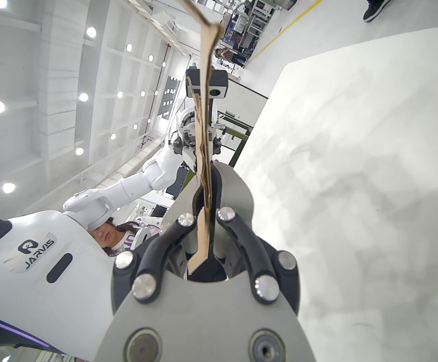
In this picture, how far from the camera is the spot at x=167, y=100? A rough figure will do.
~21 feet

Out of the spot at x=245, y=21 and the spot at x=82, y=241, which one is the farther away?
The spot at x=245, y=21

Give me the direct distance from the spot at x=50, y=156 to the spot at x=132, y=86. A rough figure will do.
~10 feet

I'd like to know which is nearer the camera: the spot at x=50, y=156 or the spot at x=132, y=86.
The spot at x=50, y=156

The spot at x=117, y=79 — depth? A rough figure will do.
~15 feet

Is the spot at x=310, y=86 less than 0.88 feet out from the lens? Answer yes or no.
No

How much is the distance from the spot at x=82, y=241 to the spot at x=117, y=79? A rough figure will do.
~19 feet

